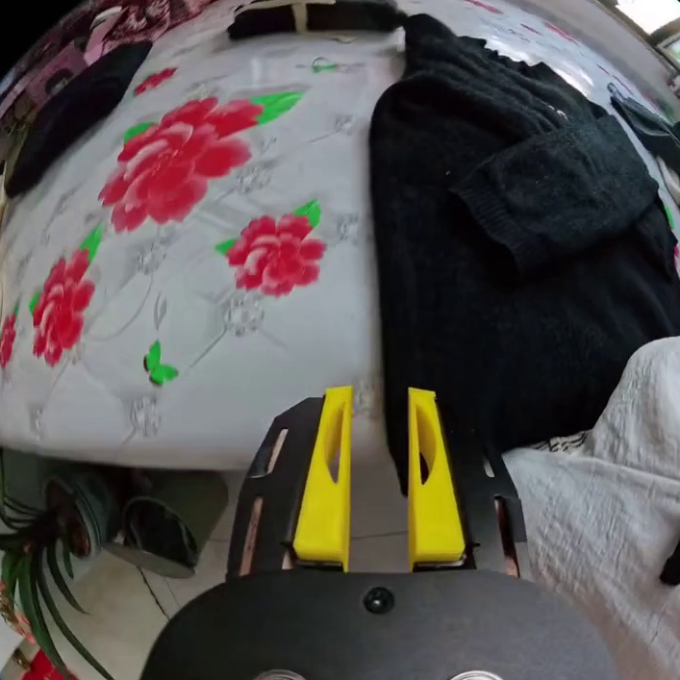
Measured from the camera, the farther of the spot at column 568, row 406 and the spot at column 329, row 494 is the spot at column 568, row 406.
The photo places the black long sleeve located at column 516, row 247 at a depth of 18.1 cm.
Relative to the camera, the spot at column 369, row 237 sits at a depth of 20.2 cm.
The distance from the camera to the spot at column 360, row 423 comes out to 17.5 cm.
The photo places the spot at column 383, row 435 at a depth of 17.6 cm.
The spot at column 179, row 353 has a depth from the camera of 18.2 cm.
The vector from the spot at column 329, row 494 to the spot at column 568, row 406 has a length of 21.3 cm.
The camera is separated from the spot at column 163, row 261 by 19.7 cm.
